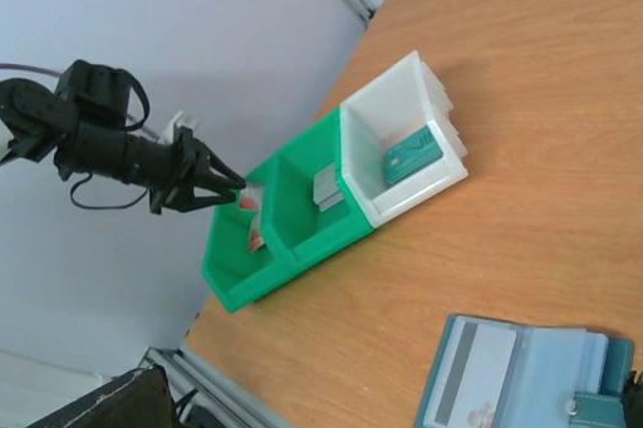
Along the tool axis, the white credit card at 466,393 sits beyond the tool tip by 21.8 cm.
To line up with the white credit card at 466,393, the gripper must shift right.
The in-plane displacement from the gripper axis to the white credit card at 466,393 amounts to 5.6 cm to the right and 21.7 cm down.
